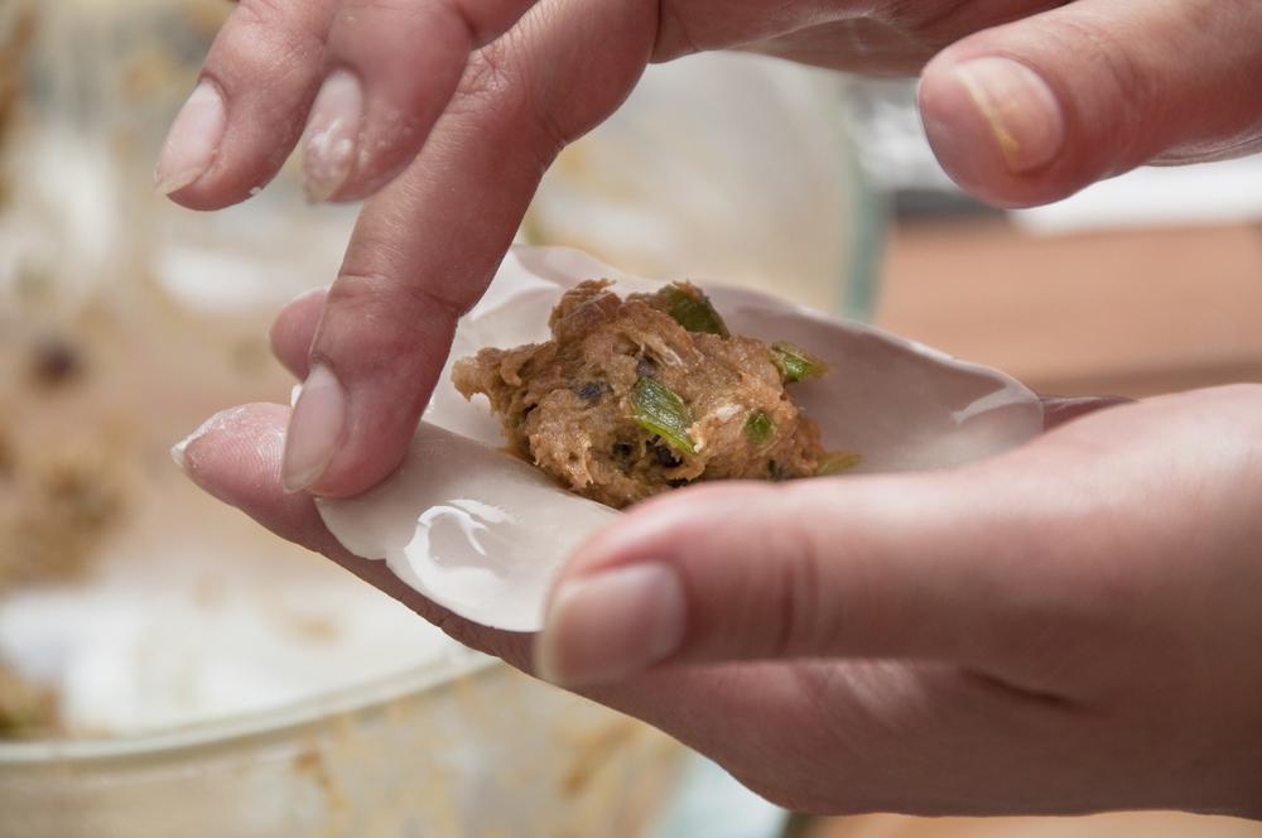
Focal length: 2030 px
The distance from the camera to the ground meat filling near 644,396 comes out to 23.2 cm.
Pixel 952,598 sits 18.1 cm from the camera.
The camera is separated from pixel 636,578 by 17.0 cm.
In this image, pixel 520,46 is behind pixel 685,558 by roughly 8.1 cm.
